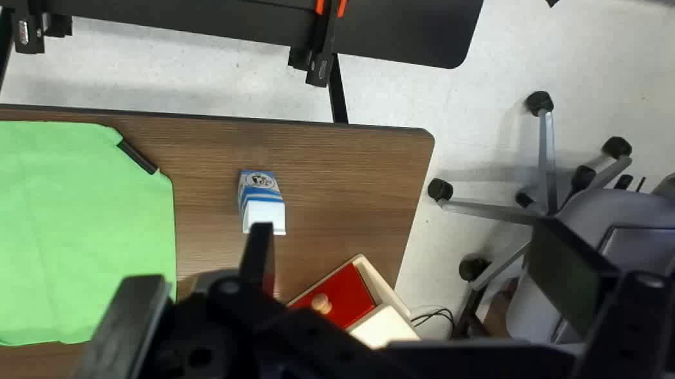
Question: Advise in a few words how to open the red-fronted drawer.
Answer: Grip the round knob and pull gently.

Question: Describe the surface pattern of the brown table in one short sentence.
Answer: The table has a brown wood-grain pattern.

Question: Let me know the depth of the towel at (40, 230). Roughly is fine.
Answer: The camera is separated from the towel at (40, 230) by 0.51 m.

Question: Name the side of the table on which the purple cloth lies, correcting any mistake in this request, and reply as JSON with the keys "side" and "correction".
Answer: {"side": "left", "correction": "The cloth is green, not purple."}

